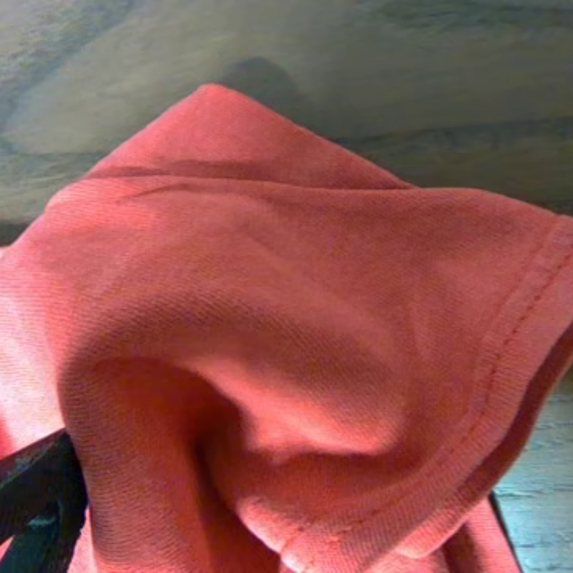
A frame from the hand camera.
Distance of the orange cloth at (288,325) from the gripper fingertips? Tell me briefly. Around 2.9 cm to the orange cloth at (288,325).
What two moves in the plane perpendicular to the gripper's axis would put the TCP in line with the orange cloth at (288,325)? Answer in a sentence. It's 1.1 cm to the left and 2.3 cm up in the gripper's frame.
